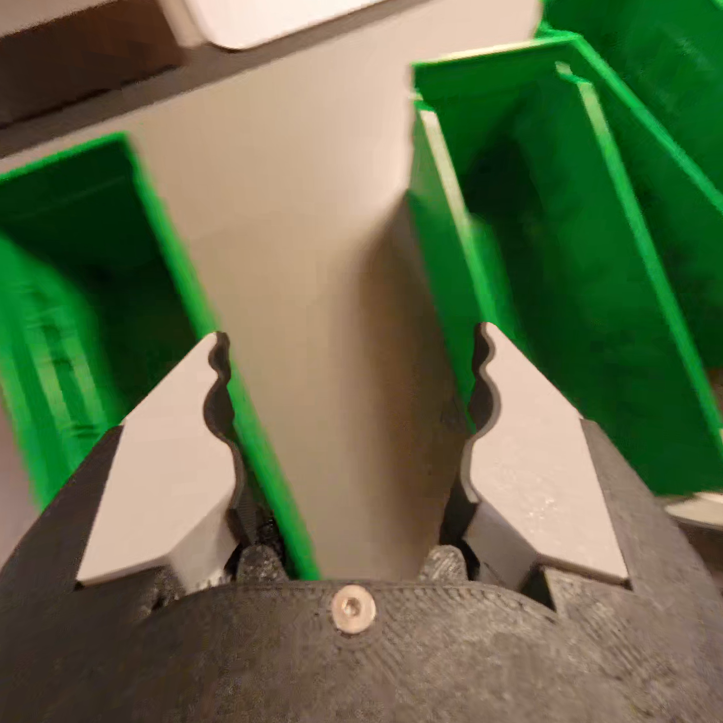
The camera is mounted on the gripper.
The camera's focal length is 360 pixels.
Give the depth of pixel (149, 551) relative to the camera.
1) 60 millimeters
2) 28 millimeters
1
Please compare pixel (102, 109) and pixel (715, 500) and say which is nearer to the camera.
1) pixel (102, 109)
2) pixel (715, 500)
2
Taking pixel (709, 423) as the closer one, how much farther is pixel (659, 68)?
1) 95 millimeters
2) 312 millimeters
3) 172 millimeters
4) 566 millimeters
1
Compare the depth of pixel (515, 152) and pixel (479, 394); which is closer to the camera?
1) pixel (515, 152)
2) pixel (479, 394)
2
